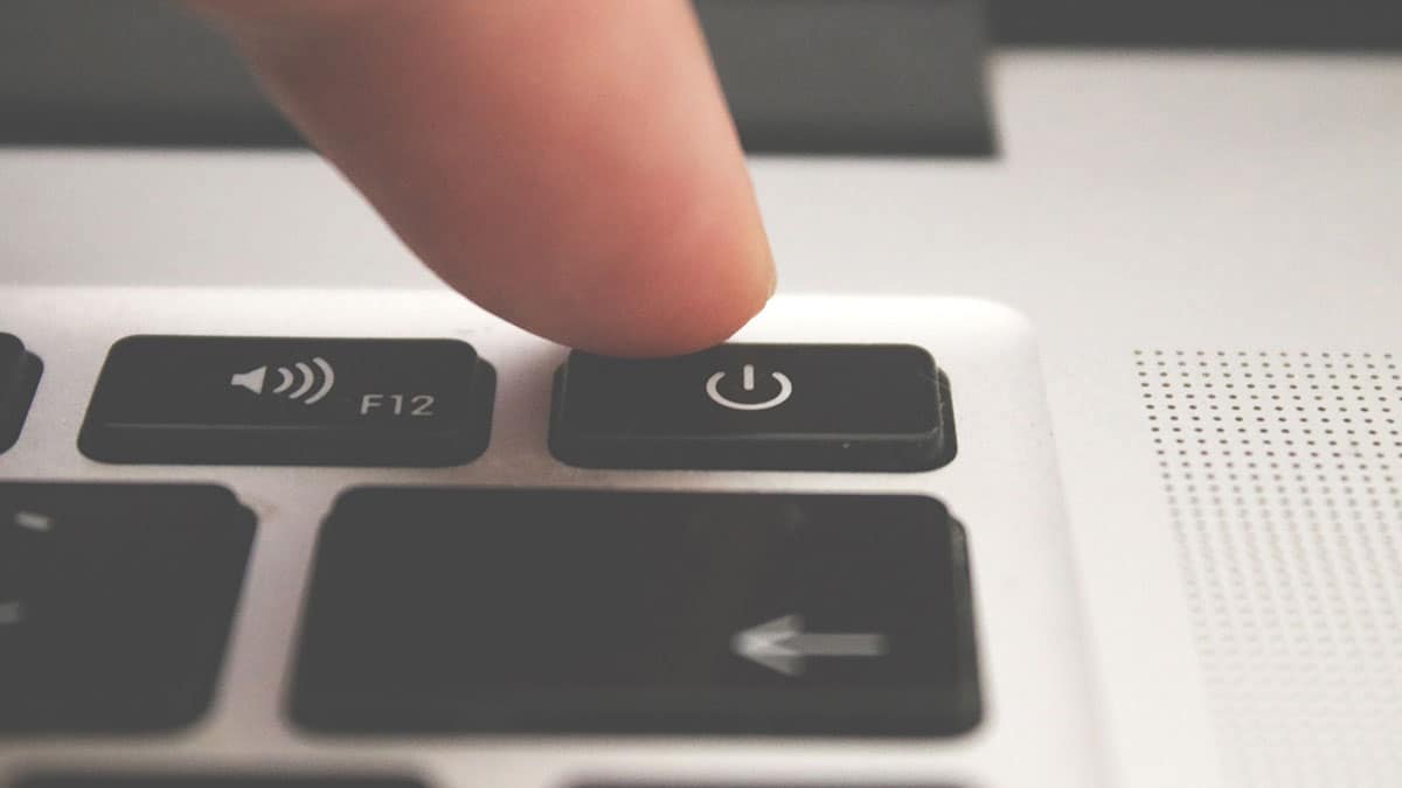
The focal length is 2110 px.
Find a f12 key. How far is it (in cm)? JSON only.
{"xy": [289, 402], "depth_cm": 8.6}
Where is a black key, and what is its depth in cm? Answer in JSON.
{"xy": [639, 618], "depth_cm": 8.0}
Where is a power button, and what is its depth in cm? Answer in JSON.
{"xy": [757, 410], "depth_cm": 8.6}
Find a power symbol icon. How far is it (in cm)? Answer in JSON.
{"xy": [749, 388], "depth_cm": 8.7}
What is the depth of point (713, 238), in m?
0.08
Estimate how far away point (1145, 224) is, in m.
0.10
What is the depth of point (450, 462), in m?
0.09
